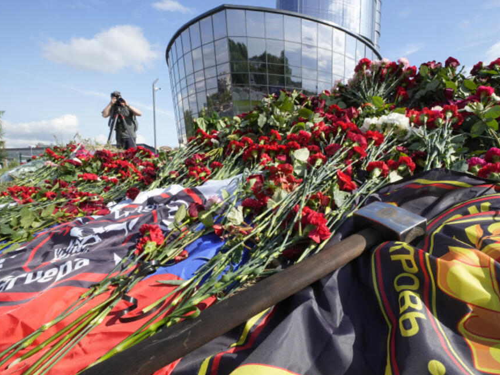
* **camera range to the sledgehammer head (cm):** 63.5
* **the sledgehammer observed depth (cm):** 56.5
* **pixel (458,185) depth (cm):** 68.7
